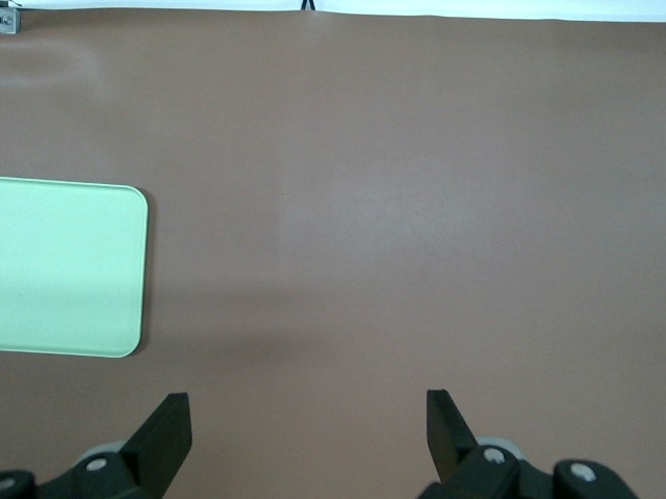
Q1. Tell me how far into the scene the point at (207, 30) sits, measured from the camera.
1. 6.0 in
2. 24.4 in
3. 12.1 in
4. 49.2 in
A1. 2

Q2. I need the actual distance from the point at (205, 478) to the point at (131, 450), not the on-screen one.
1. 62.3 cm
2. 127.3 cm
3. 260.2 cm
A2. 1

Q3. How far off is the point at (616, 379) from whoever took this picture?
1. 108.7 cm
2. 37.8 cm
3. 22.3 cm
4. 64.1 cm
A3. 4

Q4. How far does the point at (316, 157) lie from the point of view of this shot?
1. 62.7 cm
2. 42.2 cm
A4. 1

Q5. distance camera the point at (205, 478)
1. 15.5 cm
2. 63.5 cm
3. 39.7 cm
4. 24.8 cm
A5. 2

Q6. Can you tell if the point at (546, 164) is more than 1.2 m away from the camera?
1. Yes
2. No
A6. 2

